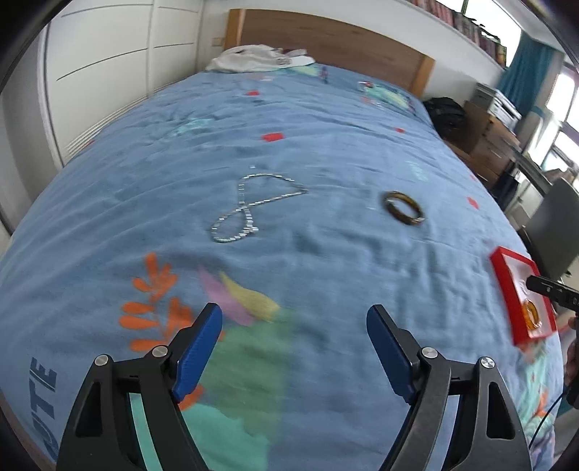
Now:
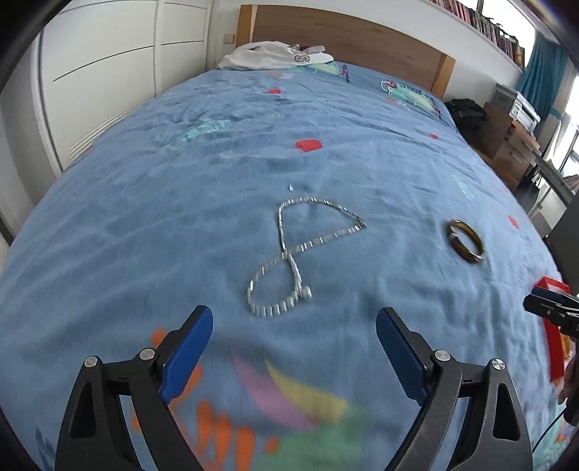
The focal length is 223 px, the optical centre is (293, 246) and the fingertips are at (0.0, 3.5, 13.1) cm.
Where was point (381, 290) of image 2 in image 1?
[312, 232]
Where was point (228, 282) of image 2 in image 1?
[201, 223]
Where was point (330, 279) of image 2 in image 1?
[273, 222]
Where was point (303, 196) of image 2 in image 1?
[261, 172]
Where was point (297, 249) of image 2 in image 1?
[251, 205]
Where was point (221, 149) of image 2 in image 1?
[203, 141]
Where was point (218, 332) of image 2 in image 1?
[191, 252]
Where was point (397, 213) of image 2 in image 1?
[337, 184]
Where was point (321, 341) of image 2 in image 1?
[261, 260]
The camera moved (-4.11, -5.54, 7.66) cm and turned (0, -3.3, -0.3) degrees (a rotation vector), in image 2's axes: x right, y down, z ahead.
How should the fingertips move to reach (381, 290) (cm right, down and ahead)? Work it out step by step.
Match in image 1: (312, 232)
Lens distortion: small
Corrected for the turn = (312, 232) rotated by (0, 3.3, 0.3) degrees = (325, 232)
Disparity in y = 232 - 290 = -58 px
Pixels from centre = 232 - 246 = -14 px
Depth = (focal length * move down - pixels from centre * move ahead) / disparity = (223 * (-5.54) - (-14) * 7.66) / (-58) = (-1235.42 - (-107.24)) / (-58) = -1128.18 / (-58) = 19.5 cm
Right of the camera ~ 8.2 cm
Down from the camera ~ 4.0 cm
Offset = (right, down, depth) - fingertips = (8.2, 4.0, 19.5) - (0.0, 3.5, 13.1) = (8.2, 0.5, 6.4) cm
Would the fingertips close on that exact spot? no
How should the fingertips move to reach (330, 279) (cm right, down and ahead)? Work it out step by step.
Match in image 1: (273, 222)
Lens distortion: small
Corrected for the turn = (273, 222) rotated by (0, 3.3, 0.3) degrees = (286, 222)
Disparity in y = 222 - 279 = -57 px
Pixels from centre = 222 - 246 = -24 px
Depth = (focal length * move down - pixels from centre * move ahead) / disparity = (223 * (-5.54) - (-24) * 7.66) / (-57) = (-1235.42 - (-183.84)) / (-57) = -1051.58 / (-57) = 18.4 cm
Right of the camera = (x - centre x) * depth / focal length = (330 - 293) * 18.4 / 223 = 3.1 cm
Down from the camera = (y - centre y) * depth / focal length = (279 - 246) * 18.4 / 223 = 2.7 cm
Offset = (right, down, depth) - fingertips = (3.1, 2.7, 18.4) - (0.0, 3.5, 13.1) = (3.1, -0.8, 5.3) cm
Would the fingertips close on that exact spot? no
